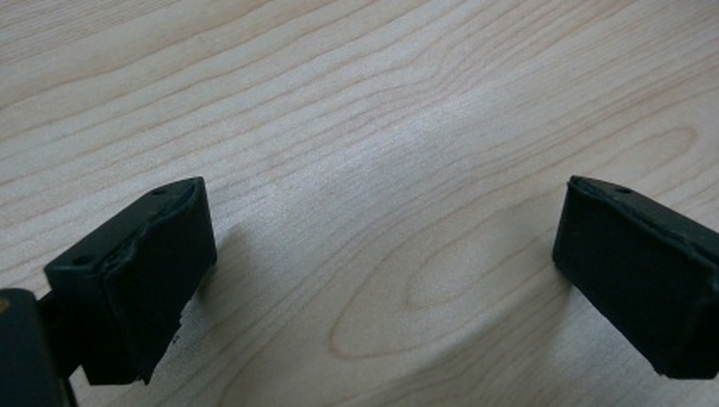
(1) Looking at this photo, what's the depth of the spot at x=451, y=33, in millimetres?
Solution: 128
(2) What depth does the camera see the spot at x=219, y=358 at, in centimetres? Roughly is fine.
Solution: 9
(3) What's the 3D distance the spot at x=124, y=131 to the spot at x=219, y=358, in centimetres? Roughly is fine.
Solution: 7
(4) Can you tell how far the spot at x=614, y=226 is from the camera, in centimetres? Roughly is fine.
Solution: 7
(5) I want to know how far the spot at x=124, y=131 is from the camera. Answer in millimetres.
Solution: 111
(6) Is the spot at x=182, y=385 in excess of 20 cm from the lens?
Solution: No.
